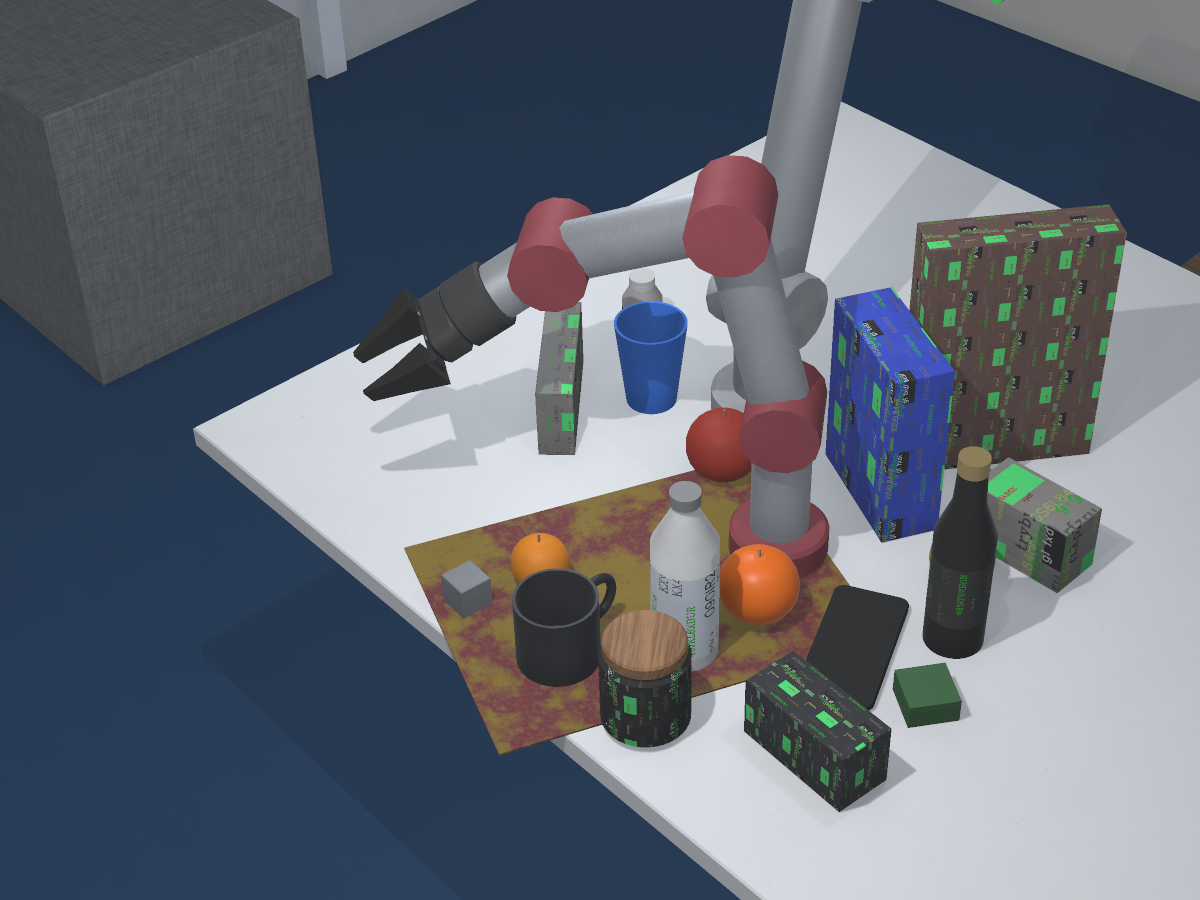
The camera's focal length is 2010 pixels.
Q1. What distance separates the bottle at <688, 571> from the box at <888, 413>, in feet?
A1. Approximately 0.9 feet.

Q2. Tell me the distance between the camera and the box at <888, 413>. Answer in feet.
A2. 6.5 feet.

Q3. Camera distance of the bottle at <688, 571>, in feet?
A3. It's about 6.1 feet away.

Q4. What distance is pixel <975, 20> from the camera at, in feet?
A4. Estimated at 16.0 feet.

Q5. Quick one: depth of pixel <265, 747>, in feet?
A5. The camera is 10.2 feet from pixel <265, 747>.

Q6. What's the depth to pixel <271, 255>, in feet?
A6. 13.0 feet.

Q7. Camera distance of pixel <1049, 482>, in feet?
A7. That's 6.7 feet.

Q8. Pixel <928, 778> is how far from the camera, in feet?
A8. About 6.0 feet.

